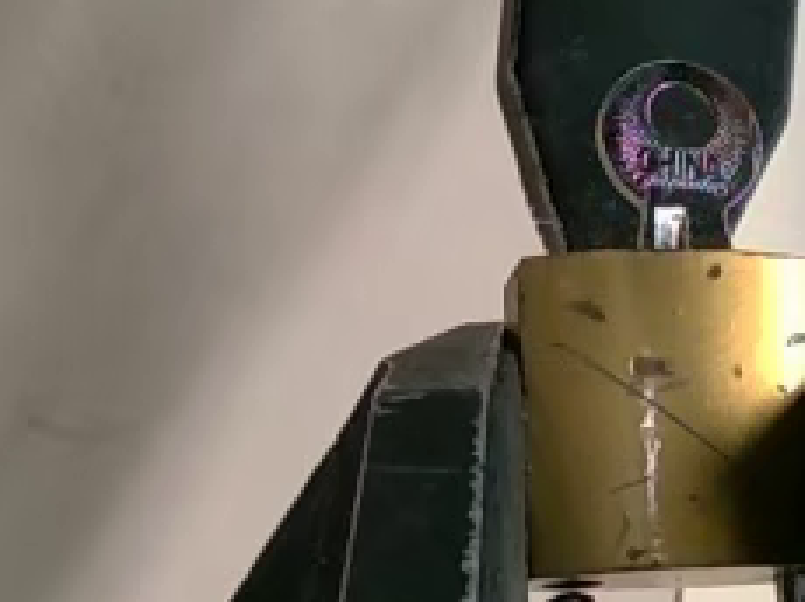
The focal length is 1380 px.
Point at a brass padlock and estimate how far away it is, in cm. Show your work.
Location: (677, 407)
Endpoints: (668, 253), (684, 567)
Size in pixels = √((684 - 668)² + (567 - 253)²) = 314 px
Actual size ≈ 2.3 cm
Depth = focal length · actual size / size in pixels = 1380 · 2.3 / 314 = 10.1 cm
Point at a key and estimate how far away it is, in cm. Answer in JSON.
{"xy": [684, 152], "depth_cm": 12.8}
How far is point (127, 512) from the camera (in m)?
0.186
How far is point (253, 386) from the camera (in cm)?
21.0
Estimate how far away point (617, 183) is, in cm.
12.6
